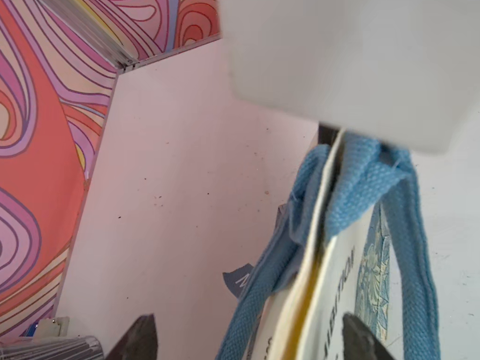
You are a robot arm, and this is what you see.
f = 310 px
gripper to the canvas bag @ [350, 218]: go left or go right? Tell me briefly. -> Right for the canvas bag @ [350, 218].
What is the depth gap between the gripper fingertips and the canvas bag @ [350, 218], along the approach direction only? Tell me briefly. -> 16mm ahead.
As the gripper's camera sees it, which way, up or down, to aim at the canvas bag @ [350, 218]? Answer in a sentence. -> Move up in the image.
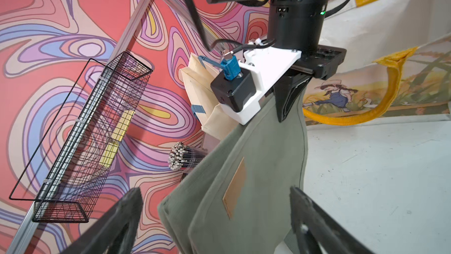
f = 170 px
gripper to the green cloth @ [269, 143]: go left or go right? Tell me briefly. -> Right for the green cloth @ [269, 143].
What is the depth gap between the gripper fingertips and the green cloth @ [269, 143], along the approach direction only? Tell me briefly. -> 106mm ahead.
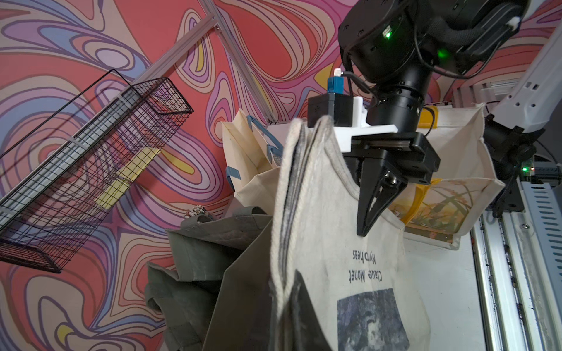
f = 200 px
gripper to the canvas bag @ [354, 271]: go left or go right? Tell me briefly. -> Right for the canvas bag @ [354, 271].
What is the depth gap between the gripper fingertips and the canvas bag @ [354, 271], along the approach direction only? Tell me briefly. -> 47mm ahead.
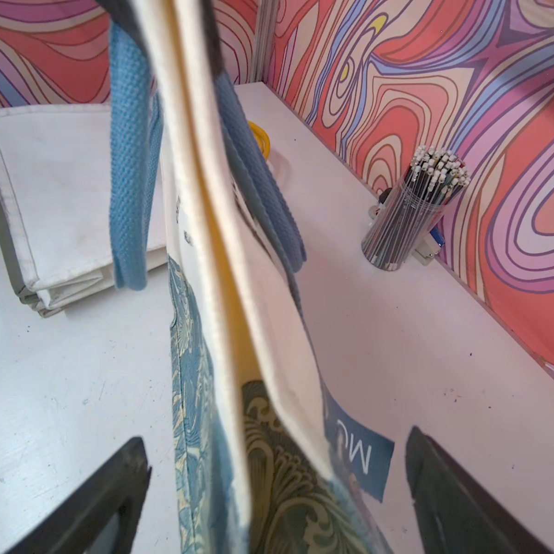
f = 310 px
gripper to the pencil cup @ [406, 216]: go left or go right? Tell me briefly. -> Right for the pencil cup @ [406, 216].
What is the depth gap between the gripper fingertips and the pencil cup @ [406, 216], along the approach direction only? Tell me briefly. -> 400mm ahead.
